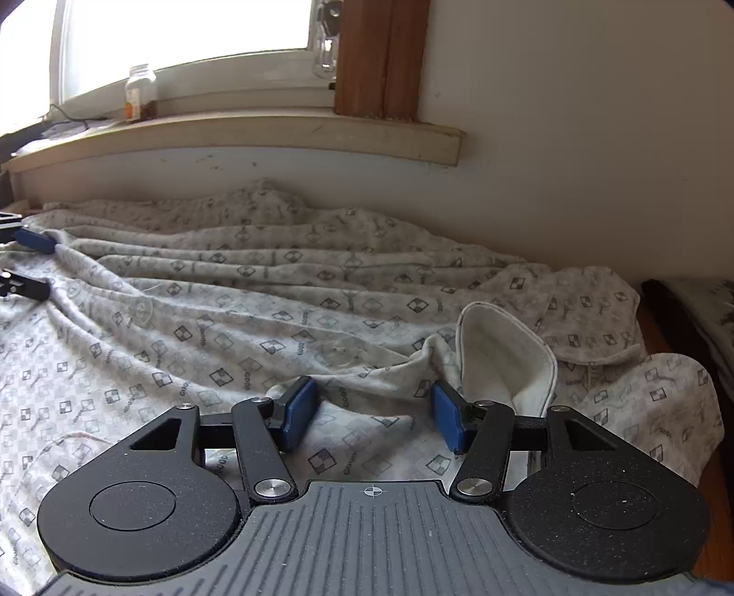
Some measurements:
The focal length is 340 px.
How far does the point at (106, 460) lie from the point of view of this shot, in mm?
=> It's 52 mm away.
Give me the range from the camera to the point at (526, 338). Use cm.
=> It's 14.7 cm away.
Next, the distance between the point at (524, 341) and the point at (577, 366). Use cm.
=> That's roughly 6.9 cm.
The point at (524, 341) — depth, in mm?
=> Estimated at 147 mm.
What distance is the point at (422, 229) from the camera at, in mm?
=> About 282 mm.
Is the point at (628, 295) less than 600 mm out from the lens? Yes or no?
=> yes
